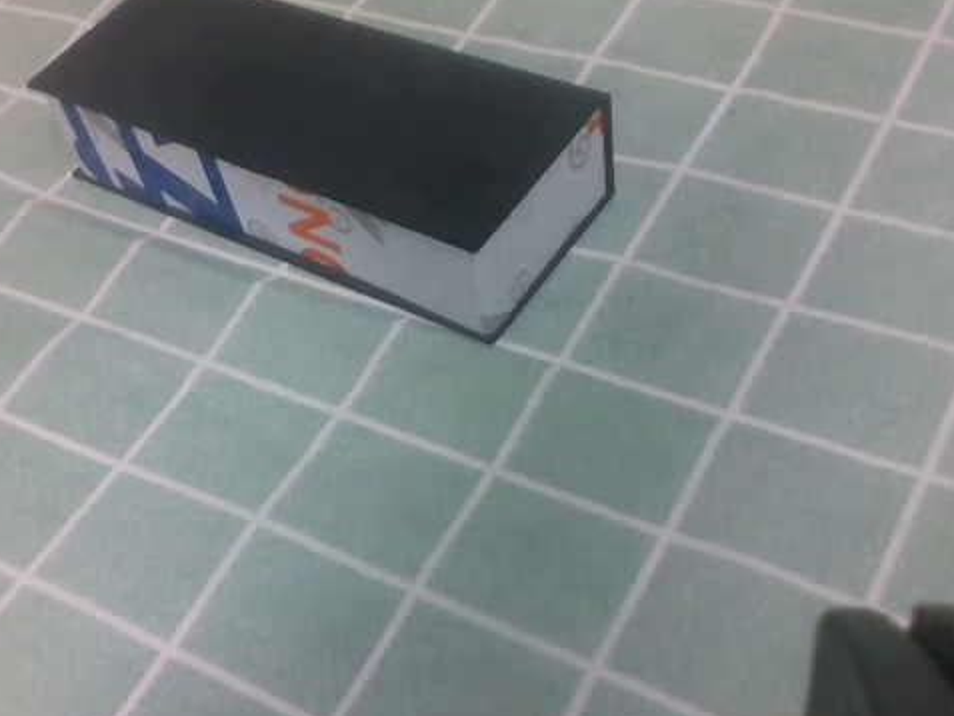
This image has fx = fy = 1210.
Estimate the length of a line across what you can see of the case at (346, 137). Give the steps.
True span ~ 17.8 cm
Endpoints: (84, 32), (582, 233)
Span in the image = sqrt((582 - 84)**2 + (233 - 32)**2) = 537 px
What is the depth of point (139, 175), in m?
0.390
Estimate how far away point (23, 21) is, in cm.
47.8
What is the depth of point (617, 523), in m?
0.302
